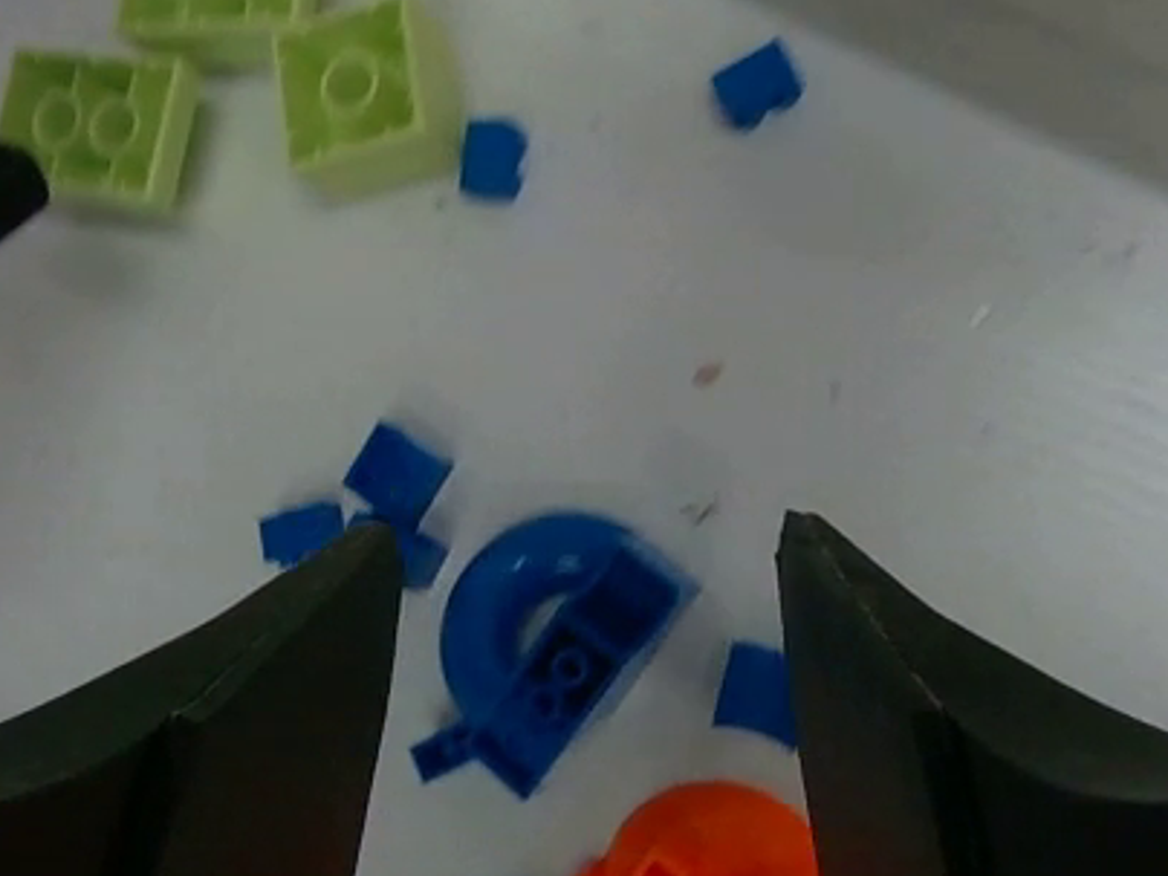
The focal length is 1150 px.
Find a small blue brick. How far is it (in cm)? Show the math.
Position in the image: (758, 85)
Edge pixels: (722, 107), (792, 67)
Span in pixels = sqrt((792 - 722)^2 + (107 - 67)^2) = 81 px
Real span: about 1.5 cm
Distance = focal length * real span / span in pixels = 1150 * 1.5 / 81 = 21.3 cm
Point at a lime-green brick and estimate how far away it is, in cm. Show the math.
Position in the image: (374, 111)
Edge pixels: (348, 11), (390, 186)
Span in pixels = sqrt((390 - 348)^2 + (186 - 11)^2) = 180 px
Real span: about 3.6 cm
Distance = focal length * real span / span in pixels = 1150 * 3.6 / 180 = 23.0 cm
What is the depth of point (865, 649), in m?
0.098
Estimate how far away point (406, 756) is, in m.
0.231
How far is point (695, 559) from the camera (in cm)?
21.9
